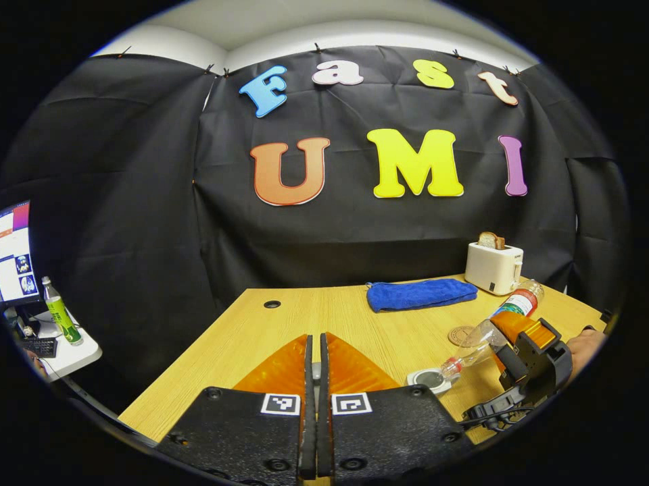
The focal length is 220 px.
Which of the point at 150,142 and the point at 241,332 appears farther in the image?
the point at 150,142

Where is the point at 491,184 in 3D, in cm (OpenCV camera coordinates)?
(66.2, -26.6, 63.9)

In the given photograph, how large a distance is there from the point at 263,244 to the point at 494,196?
94.0 cm

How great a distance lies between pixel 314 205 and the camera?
75.8cm

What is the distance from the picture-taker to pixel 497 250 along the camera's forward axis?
1.669ft

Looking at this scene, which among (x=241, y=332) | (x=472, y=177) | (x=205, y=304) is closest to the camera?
(x=241, y=332)

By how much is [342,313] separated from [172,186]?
2.596 ft

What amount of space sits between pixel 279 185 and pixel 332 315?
0.550 meters

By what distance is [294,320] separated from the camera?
20.64 inches

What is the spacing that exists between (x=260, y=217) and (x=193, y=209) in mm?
298

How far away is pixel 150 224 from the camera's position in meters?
0.578

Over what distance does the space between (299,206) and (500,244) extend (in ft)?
2.359

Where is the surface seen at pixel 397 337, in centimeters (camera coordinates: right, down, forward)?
(16.4, 23.6, 41.5)

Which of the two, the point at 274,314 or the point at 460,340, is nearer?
the point at 460,340

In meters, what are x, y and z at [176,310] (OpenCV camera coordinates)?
(-0.566, 0.295, 0.651)

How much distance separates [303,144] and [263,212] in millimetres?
341

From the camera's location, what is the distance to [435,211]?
0.699 meters

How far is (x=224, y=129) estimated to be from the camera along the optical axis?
0.753 meters

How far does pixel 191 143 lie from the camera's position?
0.709 m

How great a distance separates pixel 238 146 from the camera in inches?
30.25

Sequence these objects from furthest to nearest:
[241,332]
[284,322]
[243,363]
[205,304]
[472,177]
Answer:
[205,304] → [472,177] → [284,322] → [241,332] → [243,363]

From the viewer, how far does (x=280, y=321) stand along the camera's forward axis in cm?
51.8

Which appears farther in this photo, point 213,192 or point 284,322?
point 213,192
